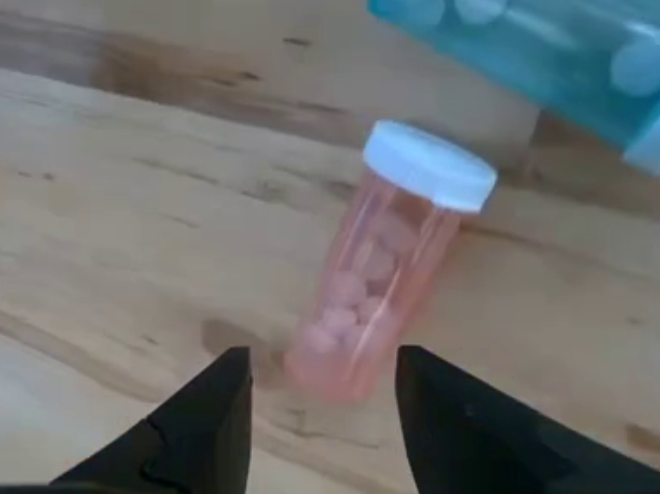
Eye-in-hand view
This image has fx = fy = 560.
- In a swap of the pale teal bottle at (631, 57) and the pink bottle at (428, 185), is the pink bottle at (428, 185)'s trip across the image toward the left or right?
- Right.
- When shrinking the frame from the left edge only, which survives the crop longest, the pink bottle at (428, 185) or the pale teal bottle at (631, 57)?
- The pale teal bottle.
